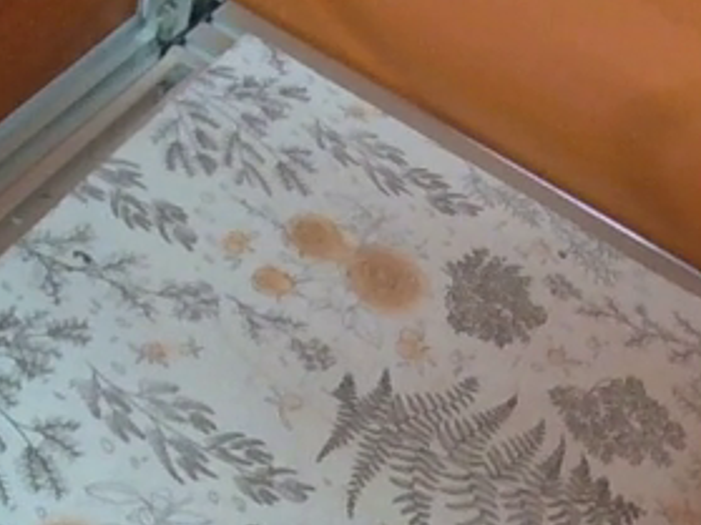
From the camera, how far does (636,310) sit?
21.00 inches

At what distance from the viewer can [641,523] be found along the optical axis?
1.471 feet

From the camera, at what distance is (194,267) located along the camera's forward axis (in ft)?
1.538

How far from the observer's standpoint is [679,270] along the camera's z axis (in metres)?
0.575

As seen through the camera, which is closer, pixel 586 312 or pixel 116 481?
pixel 116 481

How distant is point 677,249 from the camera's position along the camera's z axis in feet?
1.974

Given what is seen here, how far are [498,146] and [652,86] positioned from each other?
0.348 ft

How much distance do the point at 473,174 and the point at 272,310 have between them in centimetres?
16.3

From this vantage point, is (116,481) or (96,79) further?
(96,79)

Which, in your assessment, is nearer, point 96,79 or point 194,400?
point 194,400

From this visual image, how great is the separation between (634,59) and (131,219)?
28.3 centimetres

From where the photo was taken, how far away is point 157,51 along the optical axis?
576mm

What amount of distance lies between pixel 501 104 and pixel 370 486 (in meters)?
0.268

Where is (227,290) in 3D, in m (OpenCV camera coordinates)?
(-0.057, 0.013, 0.466)

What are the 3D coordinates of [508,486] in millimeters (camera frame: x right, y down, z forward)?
(72, 102, 442)

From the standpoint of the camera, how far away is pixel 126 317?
0.442 m

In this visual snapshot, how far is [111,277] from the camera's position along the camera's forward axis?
0.452m

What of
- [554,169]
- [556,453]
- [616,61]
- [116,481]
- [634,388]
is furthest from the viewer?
[554,169]

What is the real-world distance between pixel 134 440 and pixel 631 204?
340mm

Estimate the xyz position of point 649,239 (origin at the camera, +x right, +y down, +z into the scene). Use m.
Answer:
(0.187, -0.014, 0.603)

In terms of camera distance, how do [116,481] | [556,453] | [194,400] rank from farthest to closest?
1. [556,453]
2. [194,400]
3. [116,481]

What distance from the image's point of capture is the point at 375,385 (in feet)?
1.494

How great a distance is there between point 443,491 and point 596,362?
0.122 metres
